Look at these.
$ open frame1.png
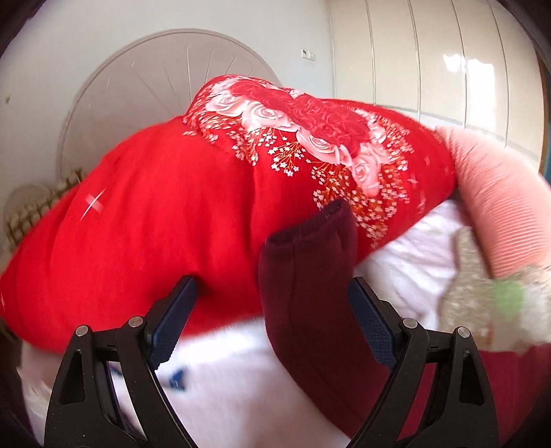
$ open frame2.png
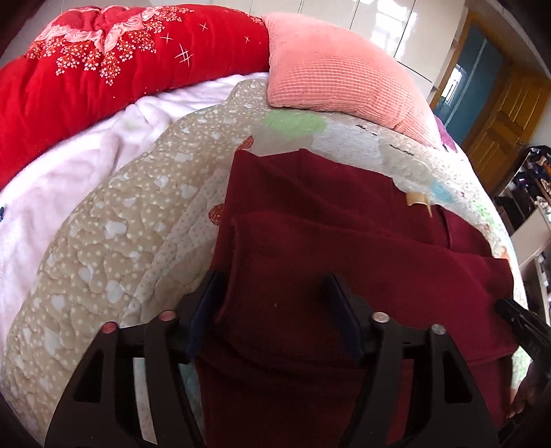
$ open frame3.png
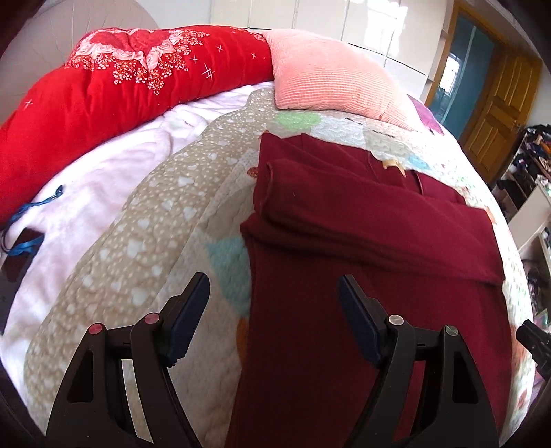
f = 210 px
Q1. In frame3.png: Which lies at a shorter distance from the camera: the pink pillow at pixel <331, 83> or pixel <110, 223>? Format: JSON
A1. {"result": "pixel <110, 223>"}

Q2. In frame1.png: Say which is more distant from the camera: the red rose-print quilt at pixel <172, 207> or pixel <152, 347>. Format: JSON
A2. {"result": "red rose-print quilt at pixel <172, 207>"}

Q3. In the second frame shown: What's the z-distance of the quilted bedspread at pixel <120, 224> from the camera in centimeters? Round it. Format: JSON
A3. {"result_cm": 13}

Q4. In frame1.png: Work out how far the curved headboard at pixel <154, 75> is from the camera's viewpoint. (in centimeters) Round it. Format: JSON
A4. {"result_cm": 69}

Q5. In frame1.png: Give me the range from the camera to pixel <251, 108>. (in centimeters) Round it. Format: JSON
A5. {"result_cm": 19}

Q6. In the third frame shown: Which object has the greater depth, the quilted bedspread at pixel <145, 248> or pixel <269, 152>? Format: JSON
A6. {"result": "pixel <269, 152>"}

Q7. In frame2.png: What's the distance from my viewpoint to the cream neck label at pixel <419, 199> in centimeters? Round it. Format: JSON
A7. {"result_cm": 20}

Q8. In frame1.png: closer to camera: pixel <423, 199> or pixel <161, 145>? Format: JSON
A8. {"result": "pixel <161, 145>"}

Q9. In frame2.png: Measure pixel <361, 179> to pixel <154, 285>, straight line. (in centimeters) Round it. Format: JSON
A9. {"result_cm": 20}

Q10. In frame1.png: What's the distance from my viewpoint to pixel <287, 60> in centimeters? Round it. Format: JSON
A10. {"result_cm": 121}

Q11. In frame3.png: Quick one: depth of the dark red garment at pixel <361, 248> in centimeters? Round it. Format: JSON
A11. {"result_cm": 17}

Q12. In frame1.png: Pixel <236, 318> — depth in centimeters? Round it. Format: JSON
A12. {"result_cm": 16}

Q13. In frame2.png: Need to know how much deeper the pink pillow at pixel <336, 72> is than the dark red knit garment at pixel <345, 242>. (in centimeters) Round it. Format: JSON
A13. {"result_cm": 13}

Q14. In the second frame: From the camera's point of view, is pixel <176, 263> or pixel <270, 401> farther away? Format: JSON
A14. {"result": "pixel <176, 263>"}

